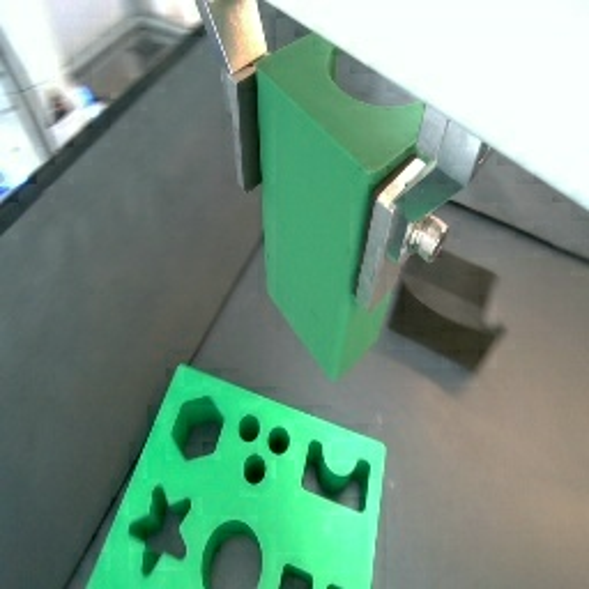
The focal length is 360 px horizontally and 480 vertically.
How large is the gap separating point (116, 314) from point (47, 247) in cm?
8.2

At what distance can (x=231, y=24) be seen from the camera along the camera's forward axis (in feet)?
0.418

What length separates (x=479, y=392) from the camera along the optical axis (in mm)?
445

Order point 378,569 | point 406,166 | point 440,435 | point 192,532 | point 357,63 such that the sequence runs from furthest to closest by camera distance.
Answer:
1. point 357,63
2. point 440,435
3. point 378,569
4. point 192,532
5. point 406,166

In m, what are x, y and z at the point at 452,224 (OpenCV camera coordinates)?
(0.265, -0.088, 0.577)

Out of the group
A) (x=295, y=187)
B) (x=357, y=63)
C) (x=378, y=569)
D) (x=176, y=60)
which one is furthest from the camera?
(x=357, y=63)

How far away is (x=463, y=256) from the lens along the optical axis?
0.548 metres

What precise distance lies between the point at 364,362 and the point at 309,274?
30.6 centimetres

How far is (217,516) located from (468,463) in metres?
0.279

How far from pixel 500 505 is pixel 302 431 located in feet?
0.739

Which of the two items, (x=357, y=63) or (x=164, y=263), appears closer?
(x=164, y=263)

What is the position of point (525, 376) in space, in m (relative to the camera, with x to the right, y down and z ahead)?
(0.304, 0.076, 0.456)

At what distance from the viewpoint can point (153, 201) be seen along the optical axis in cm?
43.2

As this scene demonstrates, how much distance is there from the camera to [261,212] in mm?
549

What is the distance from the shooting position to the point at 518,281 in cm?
52.7

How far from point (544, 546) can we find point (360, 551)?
20.7cm

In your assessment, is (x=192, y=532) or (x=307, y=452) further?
(x=307, y=452)

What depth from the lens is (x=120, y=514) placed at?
32.7 centimetres

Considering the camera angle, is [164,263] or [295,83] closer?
[295,83]

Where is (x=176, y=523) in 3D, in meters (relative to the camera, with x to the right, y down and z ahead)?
(-0.112, 0.171, 0.360)

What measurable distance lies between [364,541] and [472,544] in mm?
132

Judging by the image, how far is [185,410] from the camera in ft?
1.259

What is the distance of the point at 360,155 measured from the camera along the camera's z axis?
0.121 metres
